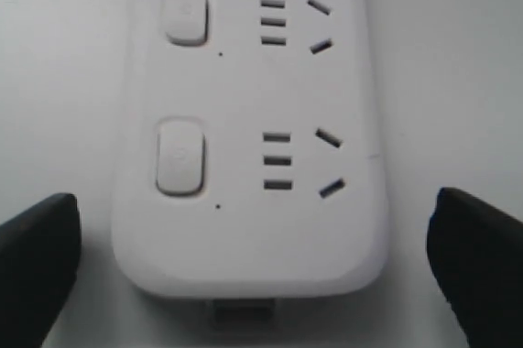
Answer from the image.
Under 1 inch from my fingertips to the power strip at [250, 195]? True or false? True.
